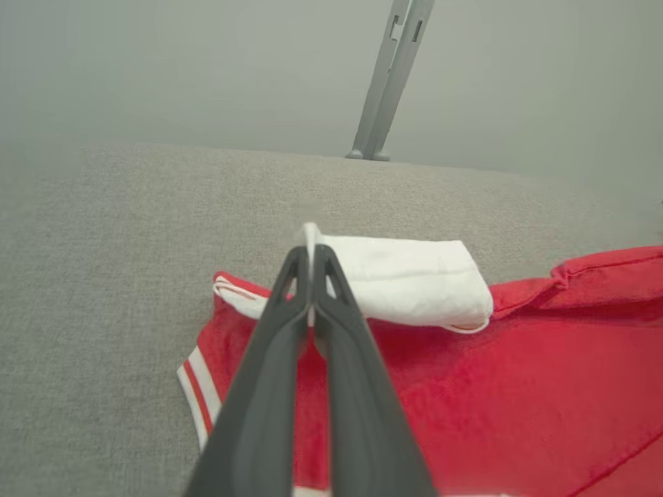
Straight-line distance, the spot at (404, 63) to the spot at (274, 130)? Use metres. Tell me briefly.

Straight-line distance, the spot at (404, 63) to the spot at (274, 130): 0.284 meters.

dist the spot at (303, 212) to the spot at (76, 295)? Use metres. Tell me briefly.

The Euclidean distance from the spot at (303, 212) to the spot at (76, 295) measures 0.185 meters.

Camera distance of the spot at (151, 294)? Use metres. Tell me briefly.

The camera is separated from the spot at (151, 294) by 0.209 meters.

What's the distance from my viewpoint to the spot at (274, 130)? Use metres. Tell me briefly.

The range from the camera to the spot at (274, 130) is 0.673 meters.

